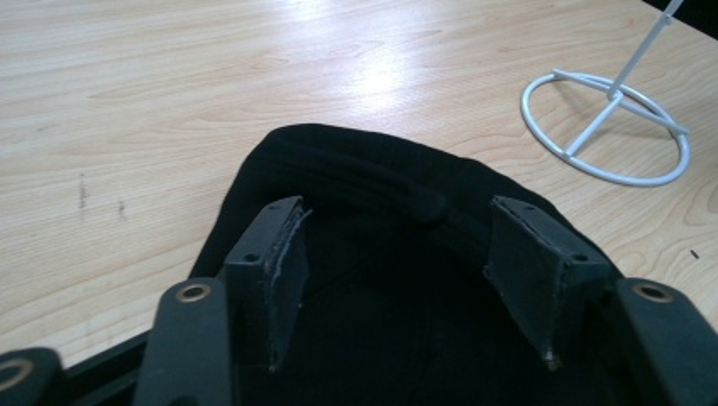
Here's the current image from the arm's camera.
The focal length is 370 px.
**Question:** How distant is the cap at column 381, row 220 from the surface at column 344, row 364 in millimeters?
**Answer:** 72

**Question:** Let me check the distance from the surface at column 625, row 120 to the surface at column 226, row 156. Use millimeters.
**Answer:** 333

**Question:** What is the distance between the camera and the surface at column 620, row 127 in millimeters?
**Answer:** 312

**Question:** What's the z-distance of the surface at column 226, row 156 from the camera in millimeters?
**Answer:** 253

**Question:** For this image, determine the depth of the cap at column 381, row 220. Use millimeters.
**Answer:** 188

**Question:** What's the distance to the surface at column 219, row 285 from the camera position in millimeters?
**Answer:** 67

